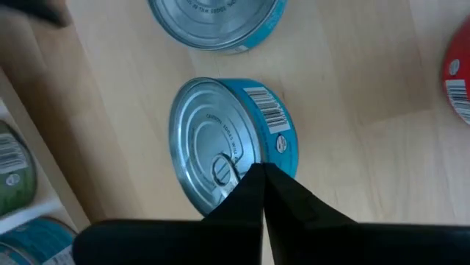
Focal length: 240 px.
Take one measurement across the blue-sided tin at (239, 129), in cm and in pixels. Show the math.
Physical size: about 7.4 cm
Endpoints: (172, 158), (286, 109)
Apparent size = sqrt((286 - 172)^2 + (158 - 109)^2) = 124 px
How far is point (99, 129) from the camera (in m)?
0.21
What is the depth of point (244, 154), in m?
0.11
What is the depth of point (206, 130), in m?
0.13
